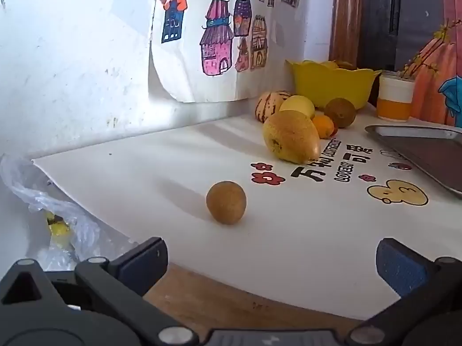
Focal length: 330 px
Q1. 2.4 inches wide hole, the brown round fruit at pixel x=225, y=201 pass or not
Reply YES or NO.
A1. YES

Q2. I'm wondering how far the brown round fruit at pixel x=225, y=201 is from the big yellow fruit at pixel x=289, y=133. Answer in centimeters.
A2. 14.8 centimeters

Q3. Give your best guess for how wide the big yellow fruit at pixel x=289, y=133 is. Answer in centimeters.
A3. 5.8 centimeters

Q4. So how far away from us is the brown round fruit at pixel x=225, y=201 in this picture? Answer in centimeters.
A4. 20.6 centimeters

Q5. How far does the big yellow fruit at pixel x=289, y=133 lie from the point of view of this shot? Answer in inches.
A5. 13.2 inches

